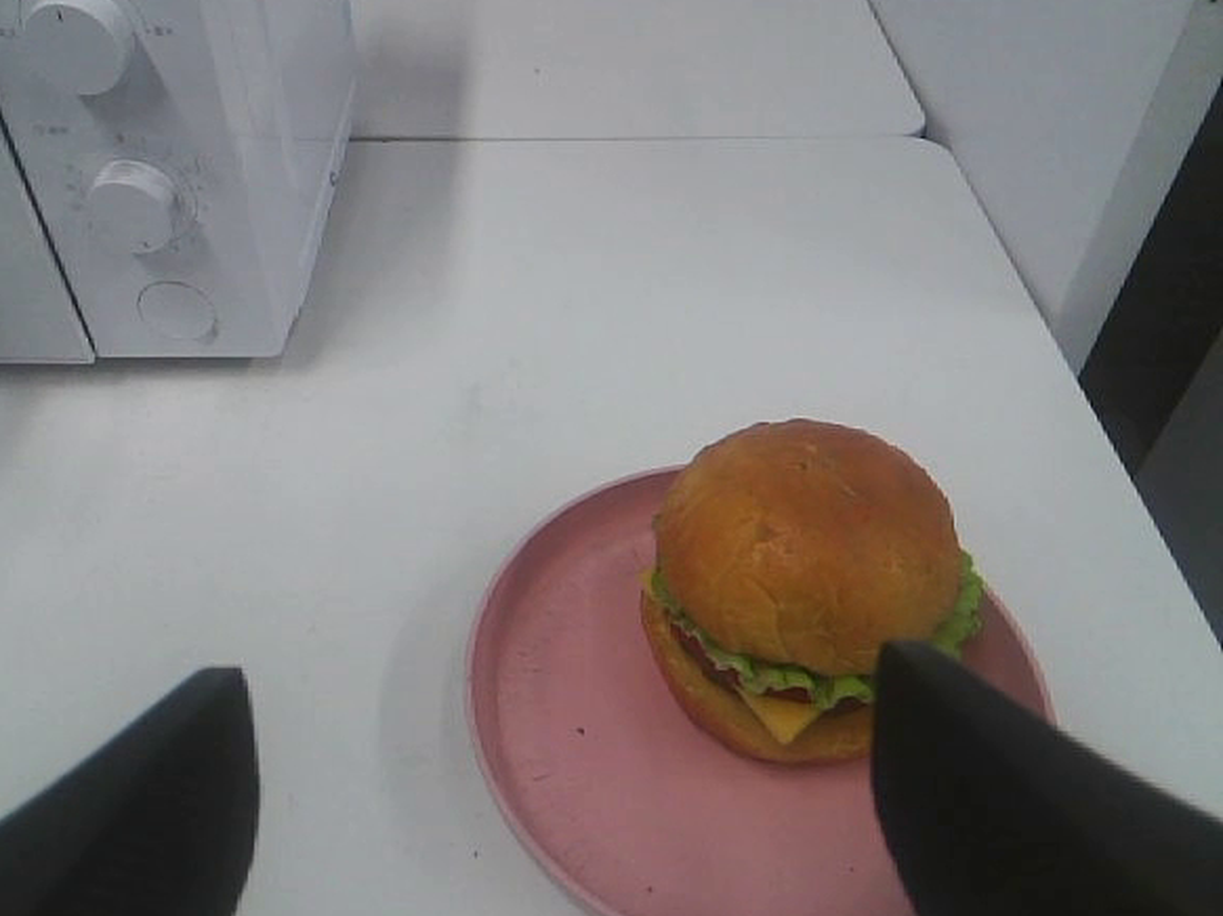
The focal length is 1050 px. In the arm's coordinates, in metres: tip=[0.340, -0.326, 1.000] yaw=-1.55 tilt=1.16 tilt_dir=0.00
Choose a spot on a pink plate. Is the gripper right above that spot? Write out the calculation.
Pink plate: at (572, 765)
Where the gripper would land: below the image
Offset right in the image ~ 0.023 m
Offset up in the image ~ 0.138 m
Image right, in the arm's axes = (cos(yaw), sin(yaw)) = (cos(-1.55), sin(-1.55)) = (0.021, -1.000)
Image up, in the arm's axes = (-sin(yaw), cos(yaw)) = (1.000, 0.021)
Move = offset right * image right + offset up * image up = 0.023 * (0.021, -1.000) + 0.138 * (1.000, 0.021) = (0.138, -0.020) m
Goal = tip + move = (0.340, -0.326) + (0.138, -0.020) = (0.478, -0.346) m
Distance to move = sqrt(0.138**2 + (-0.020)**2) = 0.139 m
Lined up (within 0.02 m)? 0.139 >= 0.02, so no
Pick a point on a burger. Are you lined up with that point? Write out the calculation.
Burger: at (807, 585)
Where the gripper would land: below the image
Offset right in the image ~ 0.089 m
Offset up in the image ~ 0.151 m
Image right, in the arm's axes = (cos(yaw), sin(yaw)) = (cos(-1.55), sin(-1.55)) = (0.021, -1.000)
Image up, in the arm's axes = (-sin(yaw), cos(yaw)) = (1.000, 0.021)
Move = offset right * image right + offset up * image up = 0.089 * (0.021, -1.000) + 0.151 * (1.000, 0.021) = (0.153, -0.086) m
Goal = tip + move = (0.340, -0.326) + (0.153, -0.086) = (0.493, -0.412) m
Distance to move = sqrt(0.153**2 + (-0.086)**2) = 0.176 m
Lined up (within 0.02 m)? 0.176 >= 0.02, so no
